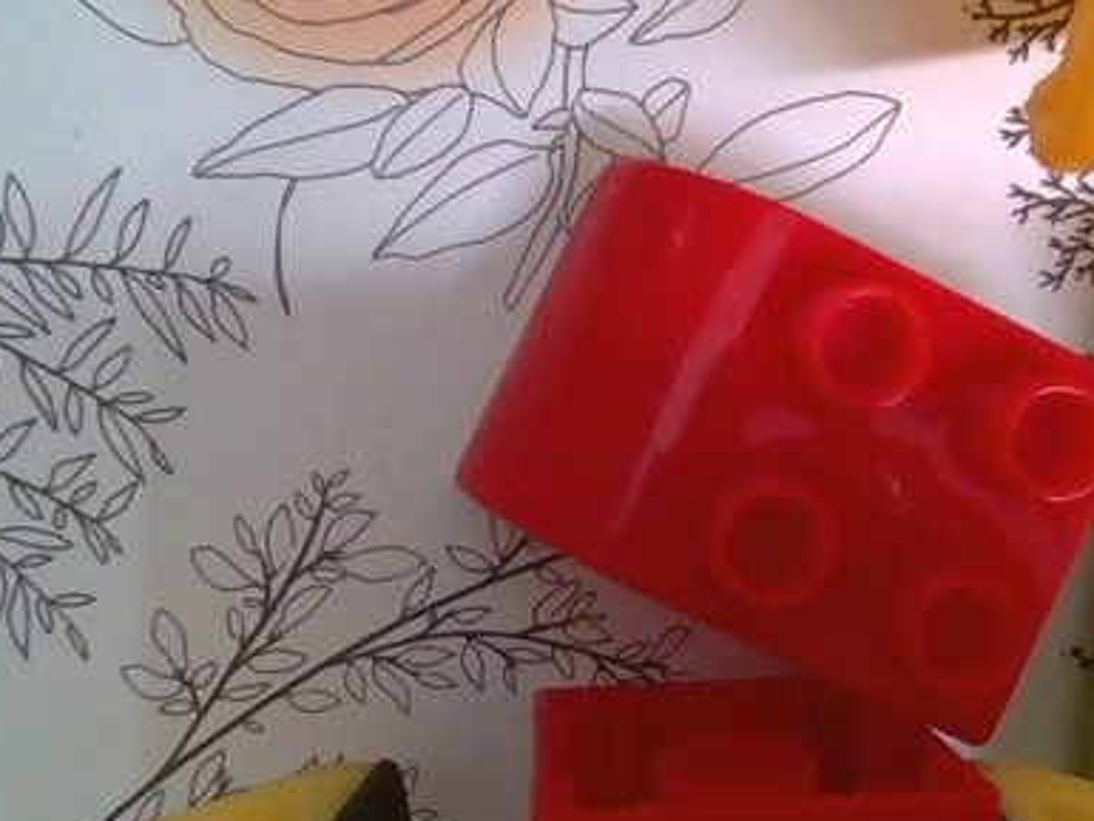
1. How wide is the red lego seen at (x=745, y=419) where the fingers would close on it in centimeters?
3.1
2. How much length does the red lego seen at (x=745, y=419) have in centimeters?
4.8
